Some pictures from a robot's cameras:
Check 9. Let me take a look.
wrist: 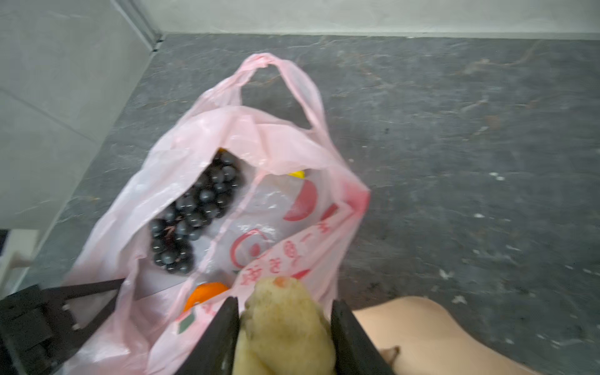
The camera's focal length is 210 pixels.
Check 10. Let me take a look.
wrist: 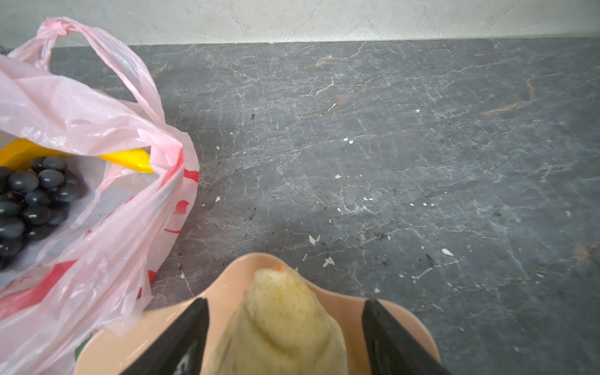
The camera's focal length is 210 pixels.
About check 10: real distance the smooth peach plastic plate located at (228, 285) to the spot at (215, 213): 10 centimeters
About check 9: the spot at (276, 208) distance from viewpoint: 29 centimeters
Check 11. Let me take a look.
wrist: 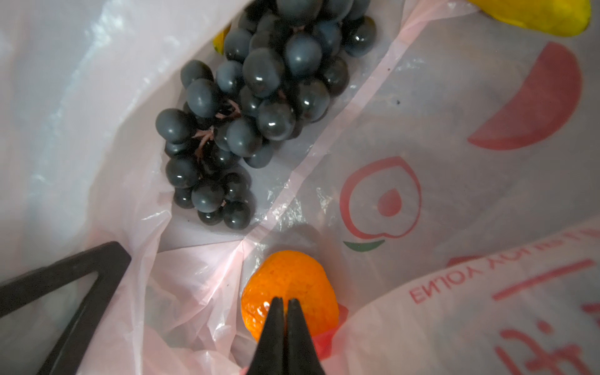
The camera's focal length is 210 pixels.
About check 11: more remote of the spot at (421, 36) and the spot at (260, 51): The spot at (421, 36)
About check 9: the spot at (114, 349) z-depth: 22 centimeters
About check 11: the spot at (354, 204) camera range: 13 centimeters
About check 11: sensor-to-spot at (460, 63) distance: 12 centimeters
